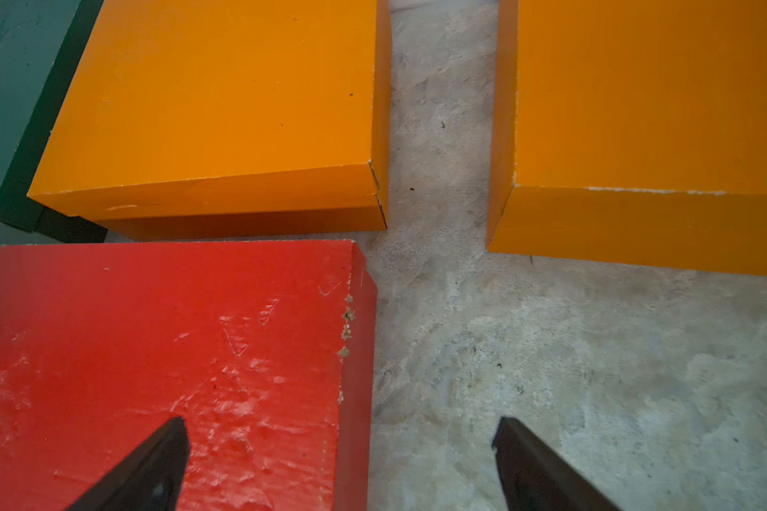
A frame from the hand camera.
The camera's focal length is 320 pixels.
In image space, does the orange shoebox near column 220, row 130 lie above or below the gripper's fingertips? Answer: Above
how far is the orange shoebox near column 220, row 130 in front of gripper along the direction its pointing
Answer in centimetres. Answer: 22.7cm
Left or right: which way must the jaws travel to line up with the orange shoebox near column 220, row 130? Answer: Left
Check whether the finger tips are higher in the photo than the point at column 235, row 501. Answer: Yes
